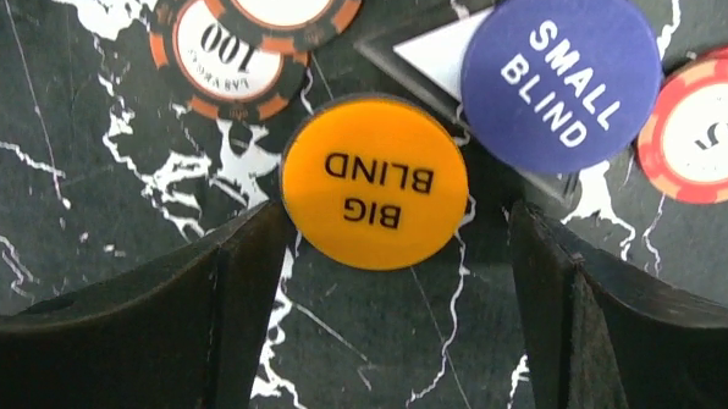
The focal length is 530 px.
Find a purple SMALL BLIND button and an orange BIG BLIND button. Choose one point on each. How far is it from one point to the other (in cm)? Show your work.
Purple SMALL BLIND button: pixel (561, 78), depth ≈ 12.5 cm
Orange BIG BLIND button: pixel (375, 182), depth ≈ 13.8 cm
Difference across the image ≈ 5.2 cm
Depth difference = 13.8 - 12.5 = 1.3 cm
Straight-line distance = √(difference across the image² + depth difference²) = √(5.2² + 1.3²) = 5.4 cm
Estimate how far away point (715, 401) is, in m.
0.052
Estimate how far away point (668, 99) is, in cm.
13.2
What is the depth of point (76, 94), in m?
0.141
